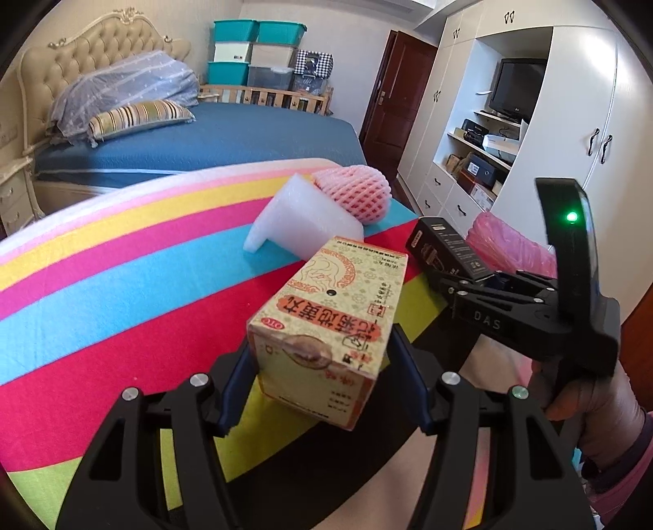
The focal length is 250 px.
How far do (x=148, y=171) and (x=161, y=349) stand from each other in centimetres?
89.9

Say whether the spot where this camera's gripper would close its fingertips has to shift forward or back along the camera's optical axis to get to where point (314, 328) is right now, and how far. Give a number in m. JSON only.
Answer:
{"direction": "back", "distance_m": 0.040}

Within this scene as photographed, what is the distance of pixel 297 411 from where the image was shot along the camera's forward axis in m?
0.118

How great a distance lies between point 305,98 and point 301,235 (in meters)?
3.105

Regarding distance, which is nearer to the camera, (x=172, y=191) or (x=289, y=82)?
(x=172, y=191)

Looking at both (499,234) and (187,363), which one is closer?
(187,363)

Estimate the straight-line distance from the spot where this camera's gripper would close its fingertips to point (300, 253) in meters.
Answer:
0.083

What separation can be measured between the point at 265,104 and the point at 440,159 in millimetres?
2177

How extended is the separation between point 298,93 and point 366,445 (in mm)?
3255

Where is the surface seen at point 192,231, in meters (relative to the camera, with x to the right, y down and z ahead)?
(-0.122, -0.033, 0.204)

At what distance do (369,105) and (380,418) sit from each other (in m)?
4.072

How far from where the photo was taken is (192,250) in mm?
188

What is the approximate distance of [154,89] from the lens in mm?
1040

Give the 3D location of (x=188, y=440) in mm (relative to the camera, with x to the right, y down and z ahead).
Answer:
(-35, 44, 46)

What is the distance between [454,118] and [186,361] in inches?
88.83

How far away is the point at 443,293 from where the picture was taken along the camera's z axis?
0.195 metres

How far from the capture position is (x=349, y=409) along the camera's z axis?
0.089 meters

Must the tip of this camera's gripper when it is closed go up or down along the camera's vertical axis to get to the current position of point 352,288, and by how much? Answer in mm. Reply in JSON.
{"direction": "up", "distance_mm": 25}

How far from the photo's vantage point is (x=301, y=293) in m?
0.106

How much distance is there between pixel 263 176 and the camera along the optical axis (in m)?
0.318

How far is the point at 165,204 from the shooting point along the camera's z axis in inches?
8.82

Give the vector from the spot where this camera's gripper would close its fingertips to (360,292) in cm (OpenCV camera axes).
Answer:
(1.5, -2.4, -2.0)

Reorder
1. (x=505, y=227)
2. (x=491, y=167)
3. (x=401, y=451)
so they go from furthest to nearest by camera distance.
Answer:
(x=491, y=167)
(x=505, y=227)
(x=401, y=451)

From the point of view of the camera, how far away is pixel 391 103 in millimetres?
3026

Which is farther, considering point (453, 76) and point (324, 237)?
point (453, 76)

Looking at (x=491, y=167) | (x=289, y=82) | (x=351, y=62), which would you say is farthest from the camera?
(x=351, y=62)

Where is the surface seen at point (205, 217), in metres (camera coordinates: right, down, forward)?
(-0.118, -0.050, 0.225)
